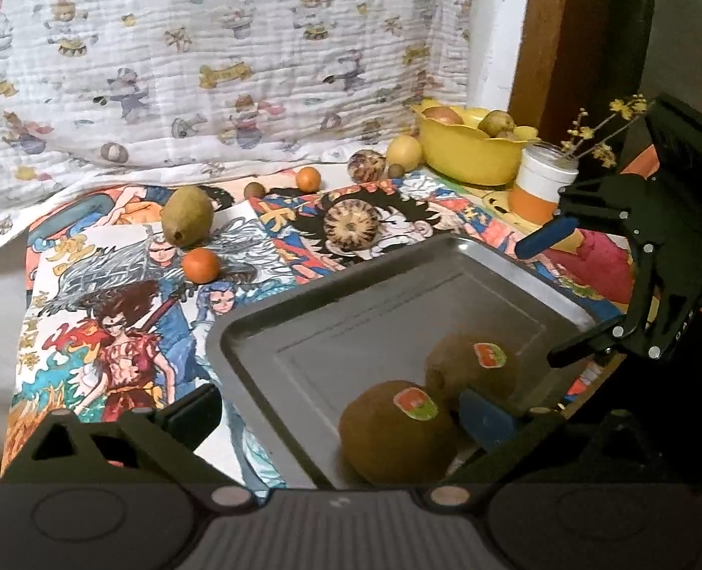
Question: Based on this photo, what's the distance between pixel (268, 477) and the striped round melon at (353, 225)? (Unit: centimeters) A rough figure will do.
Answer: 24 centimeters

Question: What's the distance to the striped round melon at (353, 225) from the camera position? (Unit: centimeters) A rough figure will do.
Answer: 36 centimeters

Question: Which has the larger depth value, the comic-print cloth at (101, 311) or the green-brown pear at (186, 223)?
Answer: The green-brown pear

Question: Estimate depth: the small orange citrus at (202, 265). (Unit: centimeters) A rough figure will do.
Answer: 30 centimeters

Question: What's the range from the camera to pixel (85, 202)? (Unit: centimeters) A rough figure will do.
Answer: 37 centimeters

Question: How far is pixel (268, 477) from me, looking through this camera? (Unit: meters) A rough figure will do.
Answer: 0.19 meters

